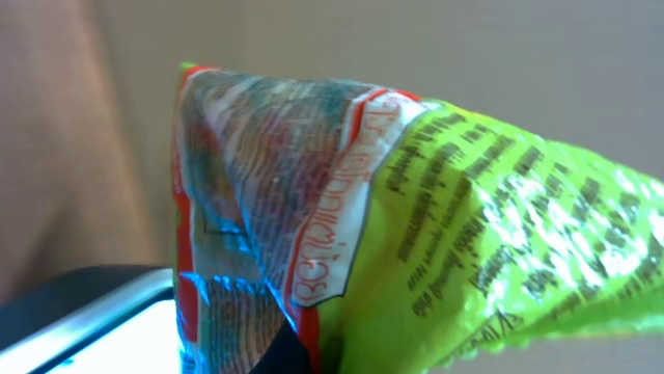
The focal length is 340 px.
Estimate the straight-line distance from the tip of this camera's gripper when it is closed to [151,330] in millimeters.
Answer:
91

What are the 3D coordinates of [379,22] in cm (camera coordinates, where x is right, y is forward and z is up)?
(2.8, 18.6, 9.1)

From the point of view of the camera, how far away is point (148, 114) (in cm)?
23.6

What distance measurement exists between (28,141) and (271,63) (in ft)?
0.432

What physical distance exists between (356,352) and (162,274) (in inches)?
4.42

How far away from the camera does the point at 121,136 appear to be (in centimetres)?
21.7

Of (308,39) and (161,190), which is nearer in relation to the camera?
(308,39)

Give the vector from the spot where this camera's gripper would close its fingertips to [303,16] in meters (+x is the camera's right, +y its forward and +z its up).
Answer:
(-0.014, 0.095, 0.131)

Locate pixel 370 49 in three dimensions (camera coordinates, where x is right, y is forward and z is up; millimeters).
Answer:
(24, 190, 77)

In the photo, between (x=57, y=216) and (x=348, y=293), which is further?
(x=57, y=216)

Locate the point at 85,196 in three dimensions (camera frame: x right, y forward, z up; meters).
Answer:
(-0.141, 0.193, -0.006)

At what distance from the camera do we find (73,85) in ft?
0.617

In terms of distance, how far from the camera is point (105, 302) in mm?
127

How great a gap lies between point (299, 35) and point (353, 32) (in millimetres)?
31

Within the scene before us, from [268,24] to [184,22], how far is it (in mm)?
60

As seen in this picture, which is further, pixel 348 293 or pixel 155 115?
pixel 155 115

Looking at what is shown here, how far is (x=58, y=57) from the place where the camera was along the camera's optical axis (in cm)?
18.1

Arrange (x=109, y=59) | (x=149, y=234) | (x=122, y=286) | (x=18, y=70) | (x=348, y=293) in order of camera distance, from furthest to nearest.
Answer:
1. (x=149, y=234)
2. (x=109, y=59)
3. (x=18, y=70)
4. (x=122, y=286)
5. (x=348, y=293)

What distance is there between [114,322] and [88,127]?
0.125 m

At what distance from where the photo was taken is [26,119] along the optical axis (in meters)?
0.166

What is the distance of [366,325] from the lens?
0.061 metres

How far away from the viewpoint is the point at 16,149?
16.1 cm

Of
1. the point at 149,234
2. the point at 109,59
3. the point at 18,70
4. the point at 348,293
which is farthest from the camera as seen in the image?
the point at 149,234

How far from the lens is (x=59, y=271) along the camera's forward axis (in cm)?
17.8

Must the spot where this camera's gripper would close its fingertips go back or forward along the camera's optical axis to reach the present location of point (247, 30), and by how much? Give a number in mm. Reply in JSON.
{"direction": "forward", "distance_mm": 106}

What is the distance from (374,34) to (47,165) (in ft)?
0.617

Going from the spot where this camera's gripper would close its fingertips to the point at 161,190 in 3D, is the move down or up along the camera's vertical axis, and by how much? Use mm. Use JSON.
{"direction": "up", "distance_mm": 32}
